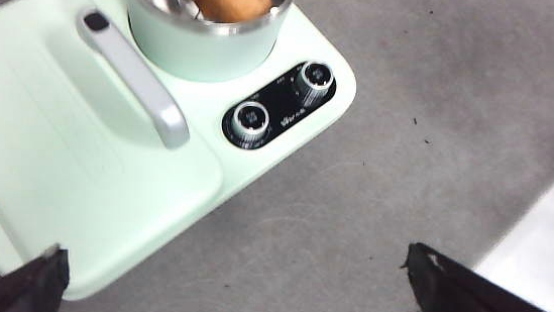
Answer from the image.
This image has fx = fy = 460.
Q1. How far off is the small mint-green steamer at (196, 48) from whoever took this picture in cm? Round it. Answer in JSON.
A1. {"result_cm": 39}

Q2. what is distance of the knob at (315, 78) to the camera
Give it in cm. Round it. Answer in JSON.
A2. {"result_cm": 45}

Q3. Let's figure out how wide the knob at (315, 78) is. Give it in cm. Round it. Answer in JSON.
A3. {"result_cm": 3}

